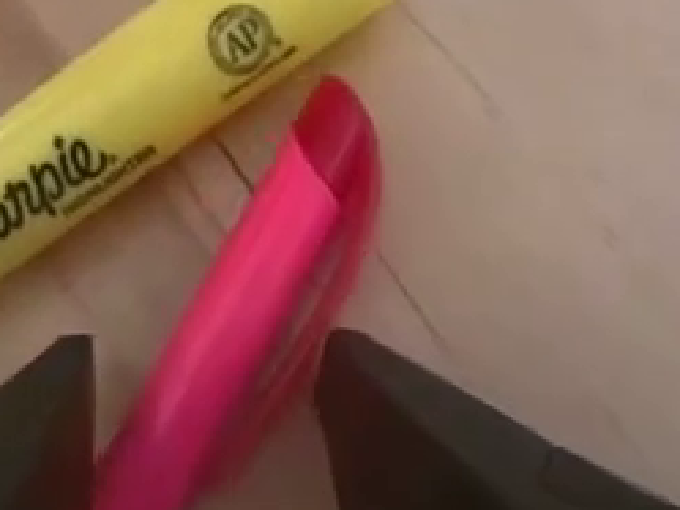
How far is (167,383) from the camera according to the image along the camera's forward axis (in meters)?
0.10

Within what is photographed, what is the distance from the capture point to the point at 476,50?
0.12m

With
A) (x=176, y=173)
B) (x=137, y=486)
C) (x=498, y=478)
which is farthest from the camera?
(x=176, y=173)

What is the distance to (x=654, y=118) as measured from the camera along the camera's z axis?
12.2 cm

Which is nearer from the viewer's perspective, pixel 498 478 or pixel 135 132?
pixel 498 478

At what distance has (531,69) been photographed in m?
0.12

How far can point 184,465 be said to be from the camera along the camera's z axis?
100 mm

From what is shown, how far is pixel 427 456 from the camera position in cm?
8.3

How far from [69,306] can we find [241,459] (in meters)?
0.03

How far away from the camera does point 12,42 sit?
0.12 meters

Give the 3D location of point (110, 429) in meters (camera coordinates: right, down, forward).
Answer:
(-0.029, 0.023, 0.111)

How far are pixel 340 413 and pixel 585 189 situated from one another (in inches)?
1.70

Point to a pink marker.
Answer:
[241,312]

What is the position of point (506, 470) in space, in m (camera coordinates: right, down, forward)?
(0.013, 0.017, 0.077)

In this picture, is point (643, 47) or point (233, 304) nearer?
point (233, 304)

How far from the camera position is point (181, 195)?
0.12 metres

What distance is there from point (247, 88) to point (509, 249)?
38mm

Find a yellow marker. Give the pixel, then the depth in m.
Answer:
(39, 178), 0.103 m
